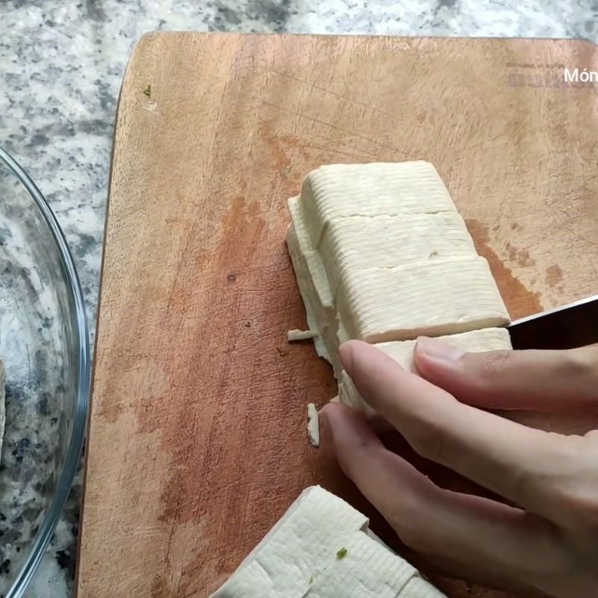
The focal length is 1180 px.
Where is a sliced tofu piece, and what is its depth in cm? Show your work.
Location: (421, 300)
Edge pixels: (337, 308), (498, 293)
Apparent size = sqrt((498 - 337)^2 + (308 - 293)^2) = 162 px
Real size: about 4.6 cm
Distance = focal length * real size / apparent size = 1180 * 4.6 / 162 = 33.5 cm
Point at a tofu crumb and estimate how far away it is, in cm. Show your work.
Location: (313, 425)
Edge pixels: (311, 403), (315, 445)
Apparent size = sqrt((315 - 311)^2 + (445 - 403)^2) = 42 px
Real size: about 1.2 cm
Distance = focal length * real size / apparent size = 1180 * 1.2 / 42 = 33.7 cm
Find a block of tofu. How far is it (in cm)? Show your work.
Location: (385, 259)
Edge pixels: (293, 198), (501, 326)
Apparent size = sqrt((501 - 293)^2 + (326 - 198)^2) = 244 px
Real size: about 7.2 cm
Distance = focal length * real size / apparent size = 1180 * 7.2 / 244 = 34.8 cm
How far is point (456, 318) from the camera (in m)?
0.33
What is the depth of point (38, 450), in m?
0.35
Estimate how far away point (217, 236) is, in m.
0.37
